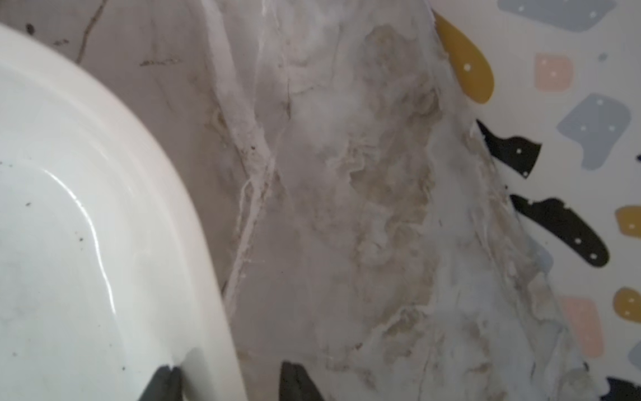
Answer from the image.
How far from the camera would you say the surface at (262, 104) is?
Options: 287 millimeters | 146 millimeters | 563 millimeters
146 millimeters
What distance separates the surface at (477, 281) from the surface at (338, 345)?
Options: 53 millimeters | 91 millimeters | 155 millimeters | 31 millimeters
91 millimeters
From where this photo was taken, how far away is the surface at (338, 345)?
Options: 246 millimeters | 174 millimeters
174 millimeters
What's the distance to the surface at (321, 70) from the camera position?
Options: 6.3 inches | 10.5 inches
6.3 inches
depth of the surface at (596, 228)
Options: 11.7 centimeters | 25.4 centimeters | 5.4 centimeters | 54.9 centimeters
25.4 centimeters
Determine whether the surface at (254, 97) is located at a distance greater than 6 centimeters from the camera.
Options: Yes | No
Yes
